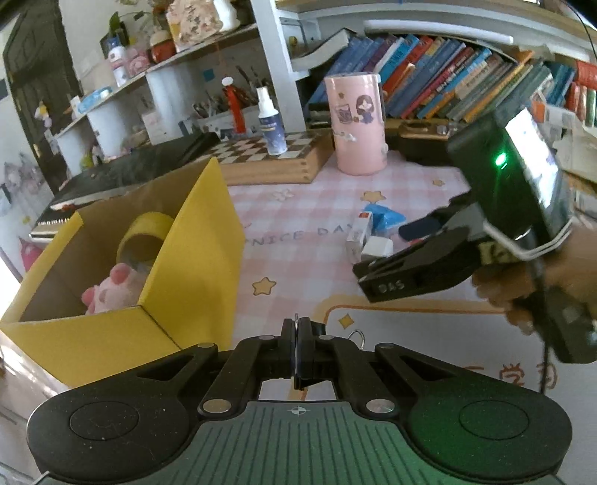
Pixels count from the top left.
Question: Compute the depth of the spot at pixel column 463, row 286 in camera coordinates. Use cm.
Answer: 24.0 centimetres

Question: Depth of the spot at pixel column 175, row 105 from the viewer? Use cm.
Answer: 71.2 centimetres

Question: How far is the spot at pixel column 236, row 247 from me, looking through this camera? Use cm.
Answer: 32.5 centimetres

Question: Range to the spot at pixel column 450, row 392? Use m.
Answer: 0.059 metres

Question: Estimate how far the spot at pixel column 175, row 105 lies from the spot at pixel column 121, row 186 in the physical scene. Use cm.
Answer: 31.5 centimetres

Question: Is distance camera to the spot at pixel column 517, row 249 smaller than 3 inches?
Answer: no

